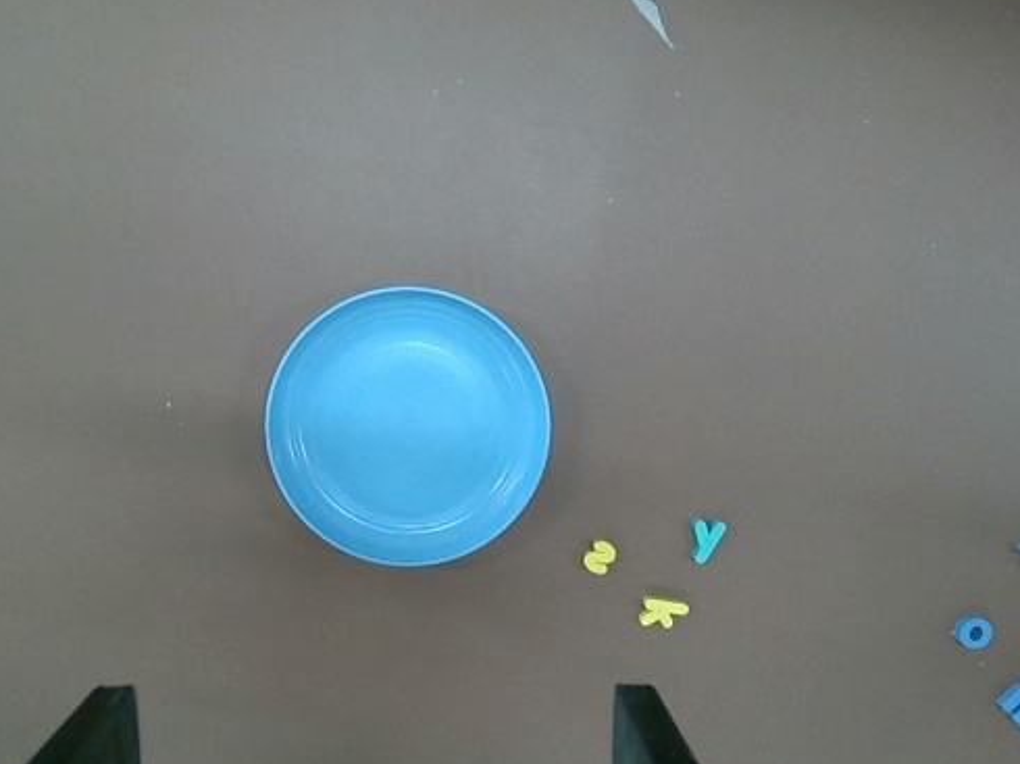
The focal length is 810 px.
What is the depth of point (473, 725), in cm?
61.8
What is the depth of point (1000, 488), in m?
0.60
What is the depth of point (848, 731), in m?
0.62
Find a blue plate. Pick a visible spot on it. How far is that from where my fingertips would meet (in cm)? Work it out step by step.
Where the fingertips would meet: at (378, 703), depth ≈ 16.4 cm
Blue plate: at (406, 411), depth ≈ 57.8 cm
Ahead = object depth - fingertip depth = 57.8 - 16.4 = 41.4 cm
Right of the fingertips ≈ -0.5 cm
Down from the fingertips ≈ -5.3 cm
Total distance = √(ahead² + right² + down²) = √(41.4² + (-0.5)² + (-5.3)²) = 41.7 cm
